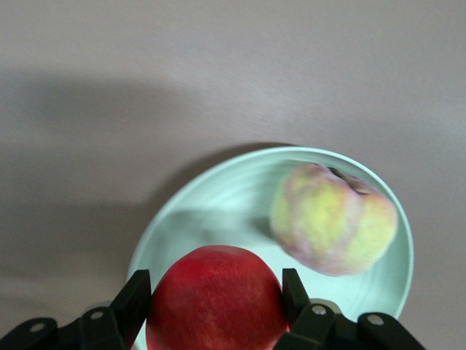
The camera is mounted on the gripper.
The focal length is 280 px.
Am I right that the yellowish-pink peach at (335, 219) is wider than 2 in? Write 1 for yes and 0 for no. Answer: 1
i need the depth for the pomegranate at (219, 298)
(in inches) Answer: Around 5.1 in.
Which of the green plate at (219, 203) and the yellowish-pink peach at (335, 219) is at the front, depth-wise? Answer: The yellowish-pink peach.
